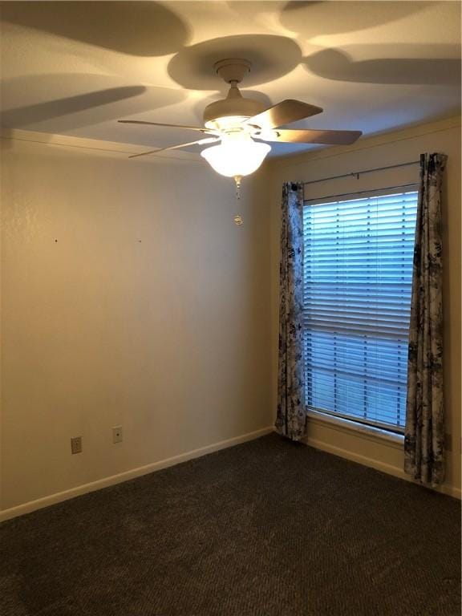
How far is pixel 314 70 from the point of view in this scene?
2172mm

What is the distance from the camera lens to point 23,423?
3.11 metres

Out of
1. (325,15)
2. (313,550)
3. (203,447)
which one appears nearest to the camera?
(325,15)

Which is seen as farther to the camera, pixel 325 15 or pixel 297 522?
pixel 297 522

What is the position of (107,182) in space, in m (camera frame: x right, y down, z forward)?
(-0.86, -0.87, 3.37)

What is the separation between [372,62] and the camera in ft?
6.89

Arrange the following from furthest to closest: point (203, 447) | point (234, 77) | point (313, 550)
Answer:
point (203, 447)
point (313, 550)
point (234, 77)

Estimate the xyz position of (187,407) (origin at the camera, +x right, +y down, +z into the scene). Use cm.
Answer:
(-35, 79, 386)

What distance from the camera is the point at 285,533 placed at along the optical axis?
2.82 m

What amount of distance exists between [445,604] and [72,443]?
2.37 meters

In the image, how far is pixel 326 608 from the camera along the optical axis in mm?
2213

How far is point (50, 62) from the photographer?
201cm

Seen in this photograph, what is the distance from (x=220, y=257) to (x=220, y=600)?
2.47m

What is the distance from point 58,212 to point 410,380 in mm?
2564

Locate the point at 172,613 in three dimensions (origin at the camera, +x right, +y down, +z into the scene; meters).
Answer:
(-0.27, 1.38, 2.20)

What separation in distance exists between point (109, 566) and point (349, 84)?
2.74m

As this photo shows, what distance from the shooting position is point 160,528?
2.90 m

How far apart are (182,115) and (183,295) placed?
143 centimetres

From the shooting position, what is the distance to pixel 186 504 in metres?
3.17

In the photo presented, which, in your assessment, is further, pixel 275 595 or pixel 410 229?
pixel 410 229

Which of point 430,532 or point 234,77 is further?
point 430,532

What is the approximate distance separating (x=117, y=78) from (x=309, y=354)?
2.65 metres

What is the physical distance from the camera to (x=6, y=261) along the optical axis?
2992 millimetres
